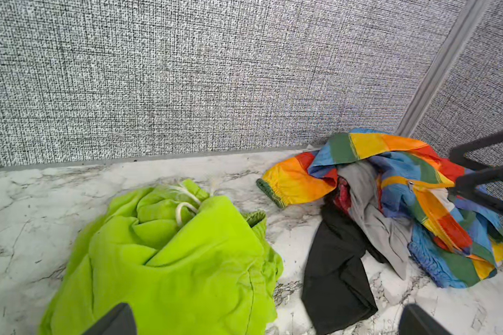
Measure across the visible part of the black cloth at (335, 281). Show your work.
True size: about 22.4 cm
Opposite edges: (325, 200), (342, 328)
Apparent size = sqrt((342 - 325)^2 + (328 - 200)^2) = 129 px
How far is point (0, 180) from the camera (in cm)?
43.1
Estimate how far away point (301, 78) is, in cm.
65.4
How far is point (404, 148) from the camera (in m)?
0.572
